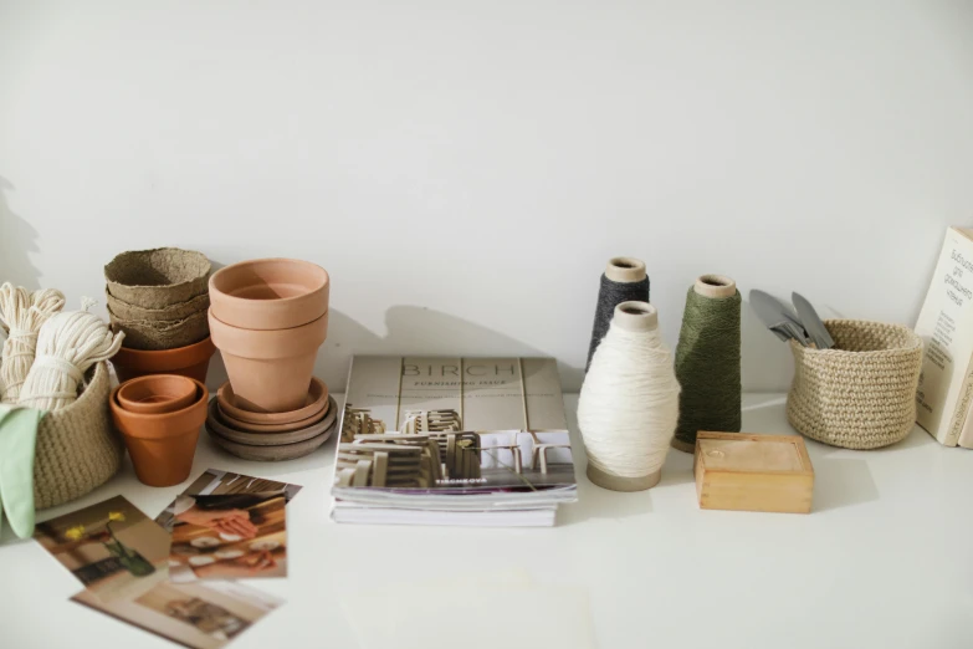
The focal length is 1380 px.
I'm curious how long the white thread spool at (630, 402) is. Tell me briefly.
It's 0.17 m long.
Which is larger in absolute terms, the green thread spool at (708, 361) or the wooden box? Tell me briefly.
my pick is the green thread spool
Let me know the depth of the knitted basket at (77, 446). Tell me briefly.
Its depth is about 1.25 m.
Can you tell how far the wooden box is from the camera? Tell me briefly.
Roughly 1.28 m.
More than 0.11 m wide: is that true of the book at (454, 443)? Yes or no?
Yes
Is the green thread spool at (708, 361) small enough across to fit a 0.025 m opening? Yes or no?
No
